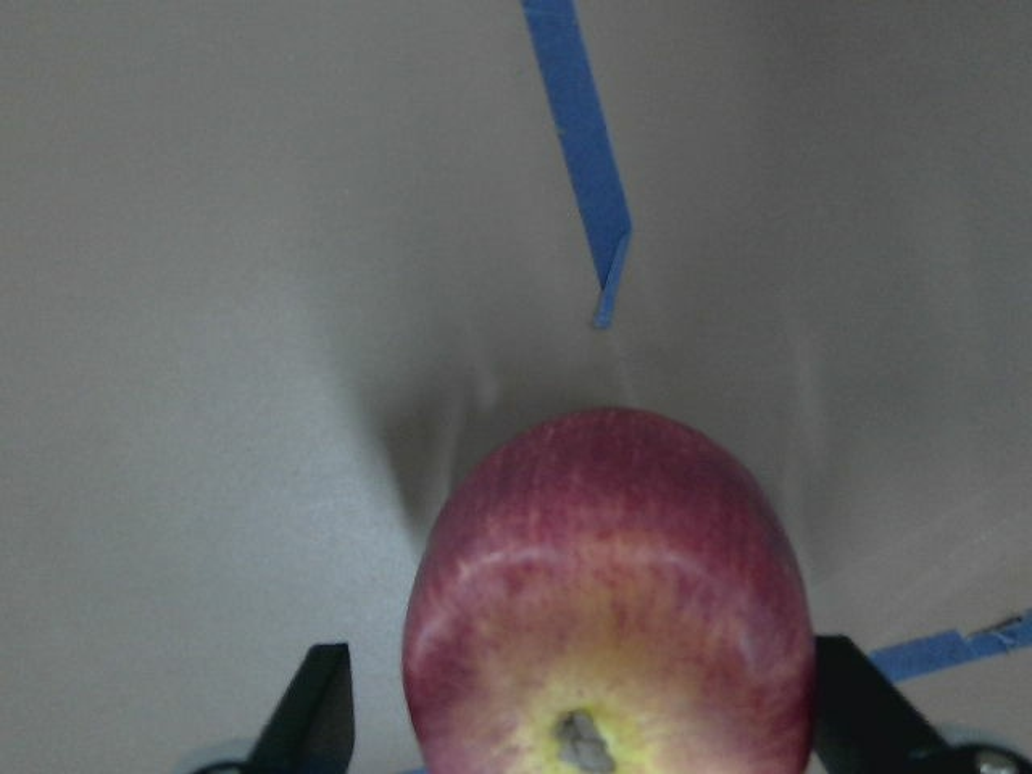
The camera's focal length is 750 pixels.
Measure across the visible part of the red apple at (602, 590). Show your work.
Real size ≈ 6.3 cm
Endpoints: (413, 590), (803, 590)
Size in pixels = 803 - 413 = 390 px
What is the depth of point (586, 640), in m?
0.109
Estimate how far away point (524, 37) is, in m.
0.150
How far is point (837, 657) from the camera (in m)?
0.134
